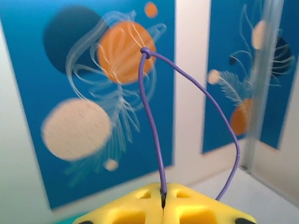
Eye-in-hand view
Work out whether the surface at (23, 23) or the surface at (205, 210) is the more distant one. The surface at (23, 23)
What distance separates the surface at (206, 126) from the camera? 33.0 in
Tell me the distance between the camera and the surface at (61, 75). 21.5 in
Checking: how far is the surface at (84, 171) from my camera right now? 26.1 in
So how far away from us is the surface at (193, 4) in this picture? 25.3 in
